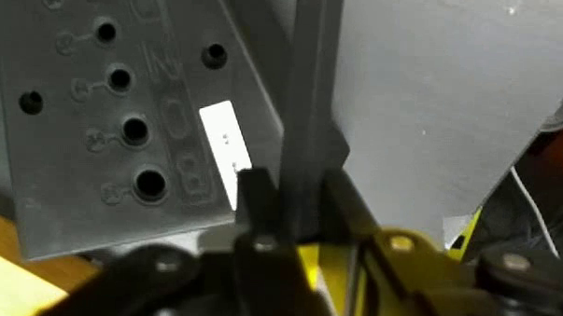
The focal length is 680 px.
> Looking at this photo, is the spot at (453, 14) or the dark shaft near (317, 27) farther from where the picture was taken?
The spot at (453, 14).
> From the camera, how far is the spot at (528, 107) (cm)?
30.4 centimeters.
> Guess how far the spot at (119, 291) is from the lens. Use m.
0.109 meters.
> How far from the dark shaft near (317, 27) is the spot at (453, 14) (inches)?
5.8 inches.
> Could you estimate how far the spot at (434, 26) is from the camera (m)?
0.288 meters.
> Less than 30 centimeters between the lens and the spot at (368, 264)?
Yes.
